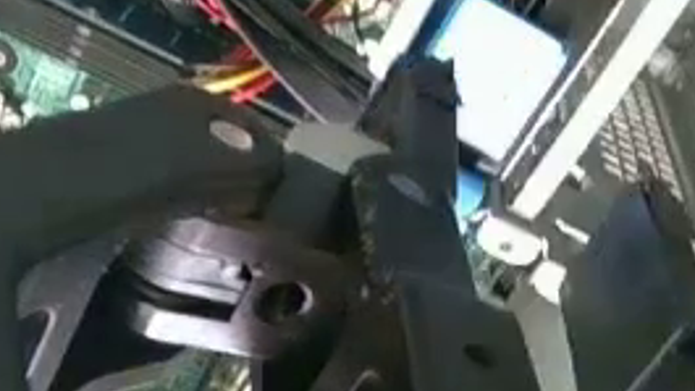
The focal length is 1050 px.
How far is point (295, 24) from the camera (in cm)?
27.0
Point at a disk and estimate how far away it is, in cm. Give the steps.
Location: (502, 64)
Edge pixels: (435, 42), (536, 108)
Size in the image = √((536 − 435)² + (108 − 42)²) = 121 px
True size ≈ 2.2 cm
Distance from the camera = focal length × true size / size in the image = 1050 × 2.2 / 121 = 19.1 cm
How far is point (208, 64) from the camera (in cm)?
28.8
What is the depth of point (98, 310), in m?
0.098
